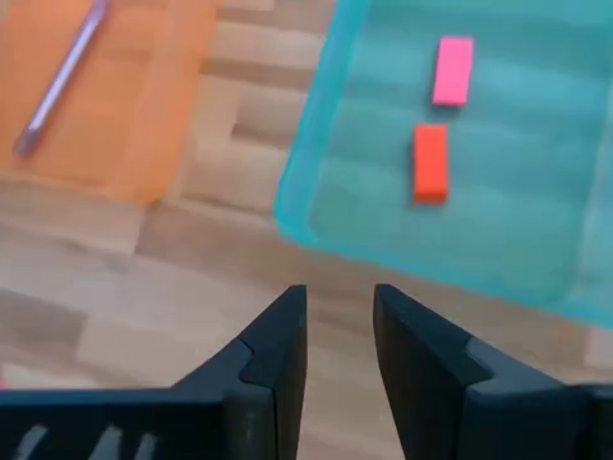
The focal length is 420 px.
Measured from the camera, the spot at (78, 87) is 0.303 m away.
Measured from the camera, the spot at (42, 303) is 0.277 m away.
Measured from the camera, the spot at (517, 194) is 0.261 m away.
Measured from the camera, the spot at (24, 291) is 0.280 m away.
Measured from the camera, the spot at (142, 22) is 0.307 m away.
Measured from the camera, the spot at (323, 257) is 0.266 m away.
